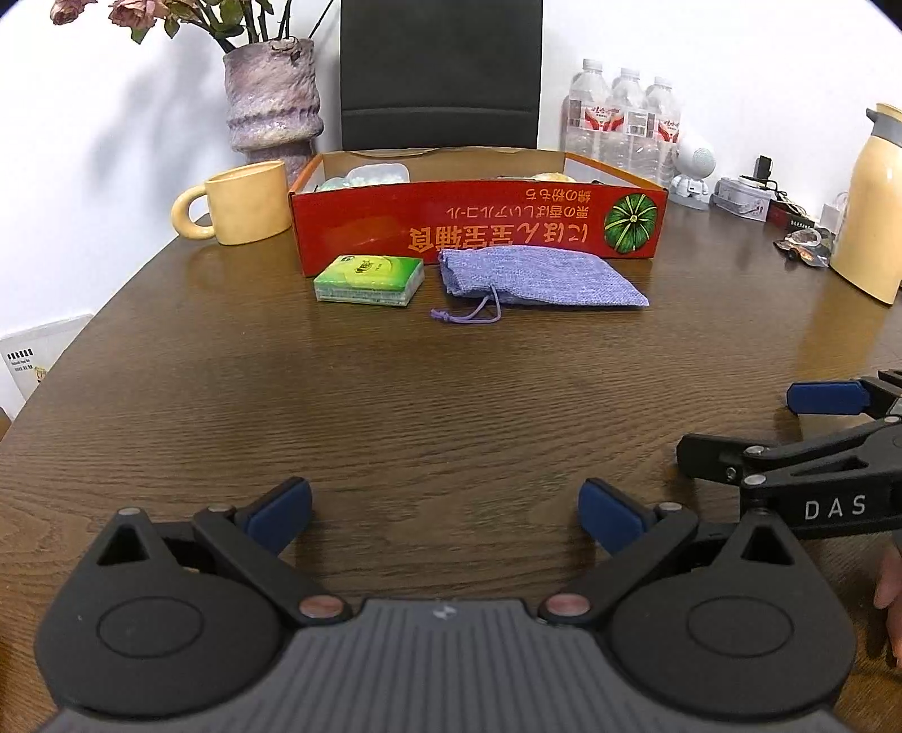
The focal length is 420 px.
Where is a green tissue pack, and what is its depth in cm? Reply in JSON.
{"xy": [370, 281], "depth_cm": 26.5}
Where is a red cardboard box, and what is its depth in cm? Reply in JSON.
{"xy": [480, 226], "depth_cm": 31.3}
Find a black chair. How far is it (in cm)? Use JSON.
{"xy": [440, 74], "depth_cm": 41.5}
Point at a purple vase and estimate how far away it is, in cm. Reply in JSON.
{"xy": [274, 102], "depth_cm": 39.8}
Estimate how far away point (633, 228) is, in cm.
33.6
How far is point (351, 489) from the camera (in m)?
0.159
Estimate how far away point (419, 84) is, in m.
0.420
